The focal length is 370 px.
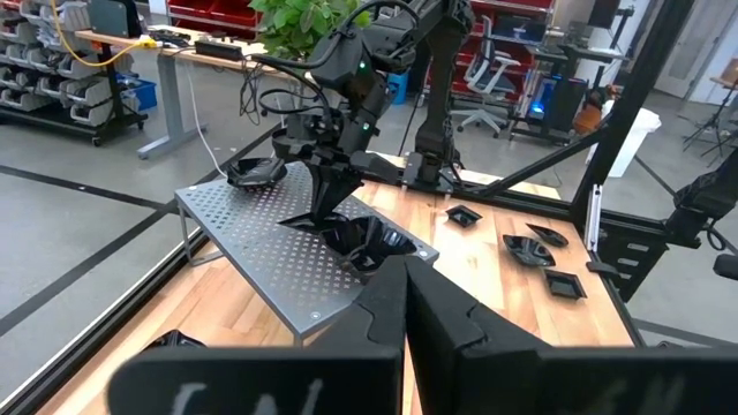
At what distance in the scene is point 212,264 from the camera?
613 millimetres

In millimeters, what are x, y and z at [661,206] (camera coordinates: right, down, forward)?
(2354, -34, 3008)

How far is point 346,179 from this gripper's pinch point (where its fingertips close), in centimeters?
39.7

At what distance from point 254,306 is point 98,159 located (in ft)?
9.116

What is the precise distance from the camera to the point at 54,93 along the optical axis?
257.4 cm

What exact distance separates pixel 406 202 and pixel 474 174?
271mm

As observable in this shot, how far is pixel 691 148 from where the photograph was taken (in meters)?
4.432

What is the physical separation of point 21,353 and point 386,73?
1752 mm

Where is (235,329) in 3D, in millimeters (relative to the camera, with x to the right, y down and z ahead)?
(-188, 163, 513)

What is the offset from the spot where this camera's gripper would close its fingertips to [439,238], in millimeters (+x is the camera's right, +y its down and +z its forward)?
(129, 36, 657)

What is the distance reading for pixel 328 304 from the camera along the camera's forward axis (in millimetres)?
394

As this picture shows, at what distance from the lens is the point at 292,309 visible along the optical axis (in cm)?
38.1

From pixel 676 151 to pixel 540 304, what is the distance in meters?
4.876

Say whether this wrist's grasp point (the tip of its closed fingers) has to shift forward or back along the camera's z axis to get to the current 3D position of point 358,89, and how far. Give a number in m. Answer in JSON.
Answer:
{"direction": "forward", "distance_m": 0.342}

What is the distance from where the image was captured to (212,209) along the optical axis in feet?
1.695

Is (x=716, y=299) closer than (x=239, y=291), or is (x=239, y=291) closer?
(x=239, y=291)

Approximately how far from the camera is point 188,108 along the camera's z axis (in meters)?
3.436

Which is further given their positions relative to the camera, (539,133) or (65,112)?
(539,133)

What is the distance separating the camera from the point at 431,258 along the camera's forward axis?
48.7 cm

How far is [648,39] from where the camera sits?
2.287 ft

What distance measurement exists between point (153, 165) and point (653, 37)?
2.888m

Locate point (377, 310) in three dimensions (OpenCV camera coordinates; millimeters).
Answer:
(1, 19, 71)

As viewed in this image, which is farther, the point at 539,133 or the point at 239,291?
the point at 539,133

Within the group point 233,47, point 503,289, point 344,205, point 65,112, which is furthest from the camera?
point 65,112

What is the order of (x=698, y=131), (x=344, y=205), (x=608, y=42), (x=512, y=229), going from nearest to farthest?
(x=344, y=205) < (x=512, y=229) < (x=608, y=42) < (x=698, y=131)

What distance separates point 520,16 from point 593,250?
386.6 centimetres

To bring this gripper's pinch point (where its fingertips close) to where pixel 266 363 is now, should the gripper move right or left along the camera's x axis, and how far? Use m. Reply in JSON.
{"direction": "left", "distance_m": 0.020}
